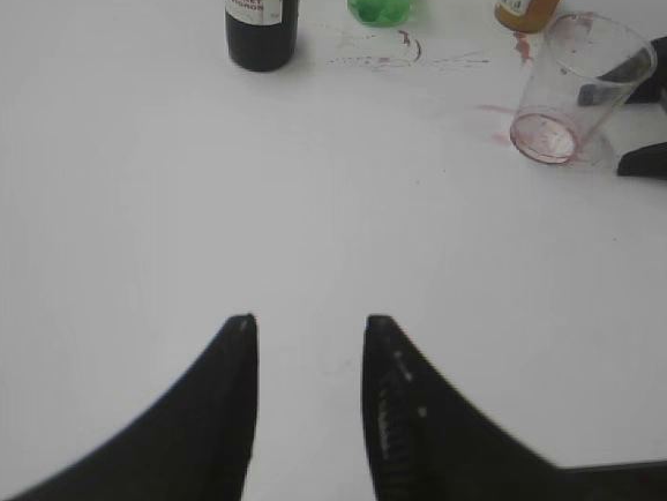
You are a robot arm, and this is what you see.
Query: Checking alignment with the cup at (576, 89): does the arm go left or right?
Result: right
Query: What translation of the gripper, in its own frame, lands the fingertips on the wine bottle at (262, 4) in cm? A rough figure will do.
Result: 3cm to the left; 7cm up; 37cm forward
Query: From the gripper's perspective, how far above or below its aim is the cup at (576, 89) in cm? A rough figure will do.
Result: 1cm up
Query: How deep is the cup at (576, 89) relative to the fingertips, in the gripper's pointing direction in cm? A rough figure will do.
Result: 30cm
